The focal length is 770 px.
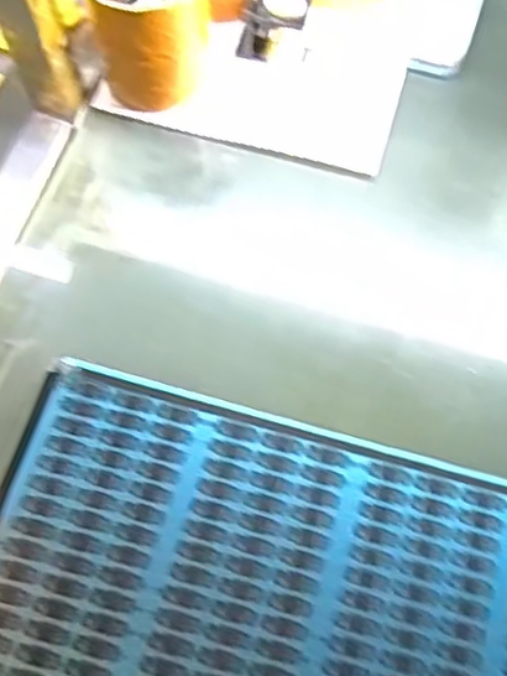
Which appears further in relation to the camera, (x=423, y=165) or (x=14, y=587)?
(x=423, y=165)

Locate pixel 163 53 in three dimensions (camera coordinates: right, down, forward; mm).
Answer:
(-60, -190, 506)

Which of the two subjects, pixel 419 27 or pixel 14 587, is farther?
pixel 419 27

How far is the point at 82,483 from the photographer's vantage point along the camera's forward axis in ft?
1.511

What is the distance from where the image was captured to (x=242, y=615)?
0.433 meters

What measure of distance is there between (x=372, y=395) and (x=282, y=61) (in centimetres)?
26.6

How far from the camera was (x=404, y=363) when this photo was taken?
0.498 metres

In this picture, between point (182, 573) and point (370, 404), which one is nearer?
point (182, 573)

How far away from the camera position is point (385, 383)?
1.637 feet

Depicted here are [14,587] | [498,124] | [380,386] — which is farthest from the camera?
[498,124]

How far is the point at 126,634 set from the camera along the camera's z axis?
0.432 m

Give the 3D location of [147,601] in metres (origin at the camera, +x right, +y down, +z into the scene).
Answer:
(-0.058, 0.144, 0.437)

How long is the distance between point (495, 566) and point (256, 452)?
15.1 centimetres

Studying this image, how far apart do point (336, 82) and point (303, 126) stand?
0.047 metres

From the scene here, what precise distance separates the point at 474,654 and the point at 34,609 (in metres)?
0.241

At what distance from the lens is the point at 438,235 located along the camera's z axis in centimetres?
53.4

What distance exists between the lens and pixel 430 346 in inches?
19.49

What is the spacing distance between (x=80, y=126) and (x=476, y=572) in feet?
1.313

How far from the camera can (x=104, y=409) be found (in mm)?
476

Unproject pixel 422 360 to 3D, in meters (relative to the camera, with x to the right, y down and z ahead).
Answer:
(0.110, 0.015, 0.496)

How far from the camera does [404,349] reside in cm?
49.8

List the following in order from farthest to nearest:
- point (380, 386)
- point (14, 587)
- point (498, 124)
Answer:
point (498, 124), point (380, 386), point (14, 587)

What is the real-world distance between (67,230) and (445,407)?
11.08 inches
